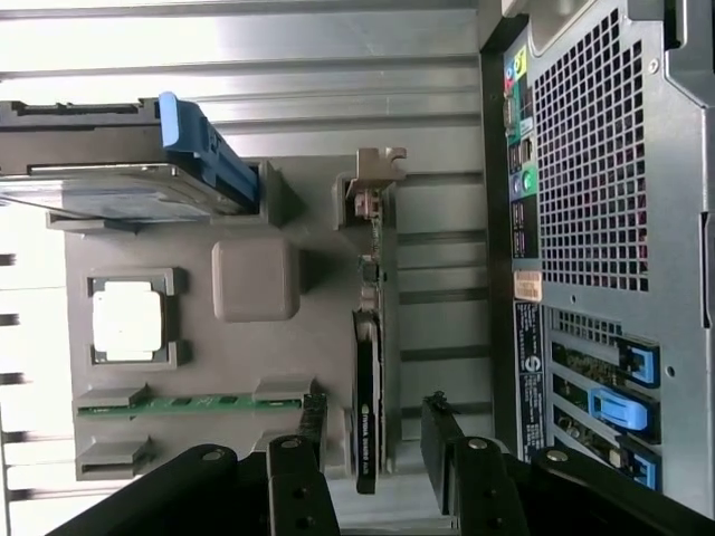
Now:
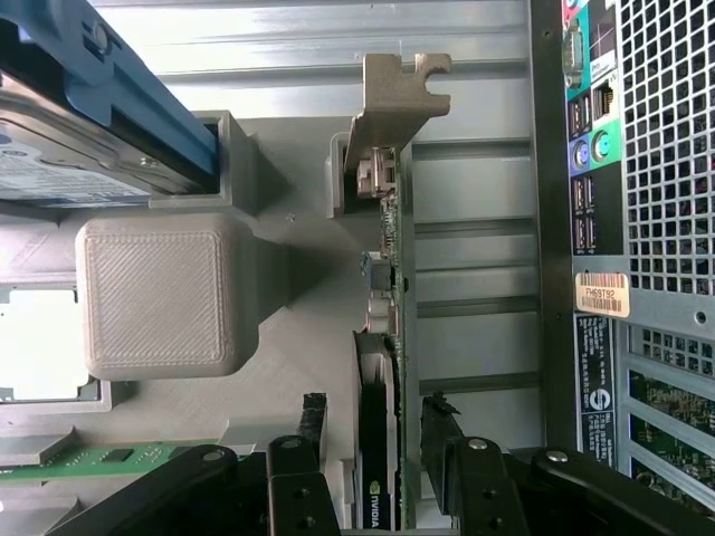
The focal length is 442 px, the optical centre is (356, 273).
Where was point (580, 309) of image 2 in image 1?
[517, 297]
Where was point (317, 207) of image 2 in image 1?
[326, 222]
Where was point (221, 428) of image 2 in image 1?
[254, 385]
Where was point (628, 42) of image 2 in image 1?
[539, 114]
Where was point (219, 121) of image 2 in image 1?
[259, 164]
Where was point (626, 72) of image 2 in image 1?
[538, 133]
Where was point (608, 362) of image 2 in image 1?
[538, 336]
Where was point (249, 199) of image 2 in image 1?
[277, 216]
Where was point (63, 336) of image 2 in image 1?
[142, 315]
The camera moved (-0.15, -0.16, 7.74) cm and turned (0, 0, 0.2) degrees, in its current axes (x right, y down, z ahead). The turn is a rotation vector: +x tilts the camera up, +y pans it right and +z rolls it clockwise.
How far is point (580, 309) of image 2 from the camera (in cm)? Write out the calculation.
Match in image 1: (517, 297)
Lens distortion: small
Corrected for the turn = (517, 297) rotated by (0, 0, -0.2) degrees = (517, 296)
Disparity in x = 517 - 580 = -63 px
Pixels from centre = 517 - 356 = 161 px
Depth = (focal length * move right - pixels from centre * move ahead) / disparity = (442 * (-0.15) - 161 * 7.74) / (-63) = (-66.3 - 1246.14) / (-63) = -1312.44 / (-63) = 20.8 cm
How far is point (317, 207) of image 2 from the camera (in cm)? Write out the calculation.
Match in image 1: (326, 222)
Lens distortion: small
Corrected for the turn = (326, 222) rotated by (0, 0, -0.2) degrees = (326, 222)
Disparity in y = 222 - 207 = 15 px
Pixels from centre = 222 - 273 = -51 px
Depth = (focal length * move down - pixels from centre * move ahead) / disparity = (442 * (-0.16) - (-51) * 7.74) / 15 = (-70.72 - (-394.74)) / 15 = 324.02 / 15 = 21.6 cm
